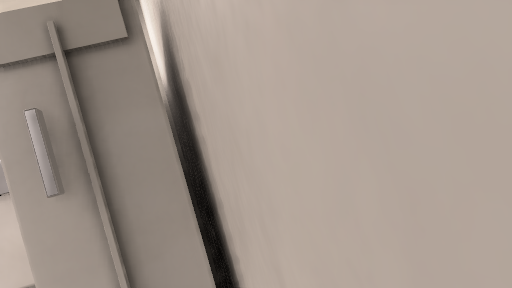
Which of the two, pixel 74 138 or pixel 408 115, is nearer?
pixel 408 115

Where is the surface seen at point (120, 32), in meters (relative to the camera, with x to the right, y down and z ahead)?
(-0.331, -0.272, 1.089)

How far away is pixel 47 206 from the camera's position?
105.0 centimetres

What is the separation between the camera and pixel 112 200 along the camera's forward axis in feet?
3.537

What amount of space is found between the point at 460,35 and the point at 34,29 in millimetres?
1118

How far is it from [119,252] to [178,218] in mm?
158

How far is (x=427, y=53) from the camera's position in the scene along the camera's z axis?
0.473 feet

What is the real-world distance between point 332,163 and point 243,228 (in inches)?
20.03

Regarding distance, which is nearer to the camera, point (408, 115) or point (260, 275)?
point (408, 115)

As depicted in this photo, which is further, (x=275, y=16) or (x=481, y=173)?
(x=275, y=16)

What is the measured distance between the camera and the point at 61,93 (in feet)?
3.520

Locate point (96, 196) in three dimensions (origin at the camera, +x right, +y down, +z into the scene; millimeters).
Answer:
(-370, 122, 1034)

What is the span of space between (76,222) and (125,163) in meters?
0.178

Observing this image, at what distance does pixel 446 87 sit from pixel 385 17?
0.125 ft

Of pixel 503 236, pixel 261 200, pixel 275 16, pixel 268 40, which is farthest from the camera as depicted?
pixel 261 200

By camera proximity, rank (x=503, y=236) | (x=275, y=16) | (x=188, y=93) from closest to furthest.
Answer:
(x=503, y=236)
(x=275, y=16)
(x=188, y=93)

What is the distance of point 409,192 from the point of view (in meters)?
0.180

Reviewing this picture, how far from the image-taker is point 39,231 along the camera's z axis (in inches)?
41.07

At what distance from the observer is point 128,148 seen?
109.3 centimetres

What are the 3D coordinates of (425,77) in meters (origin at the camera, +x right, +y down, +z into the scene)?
(0.057, -0.022, 0.149)

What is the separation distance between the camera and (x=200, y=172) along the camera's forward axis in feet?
4.715

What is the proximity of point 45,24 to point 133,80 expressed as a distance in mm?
238

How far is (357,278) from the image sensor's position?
268 millimetres
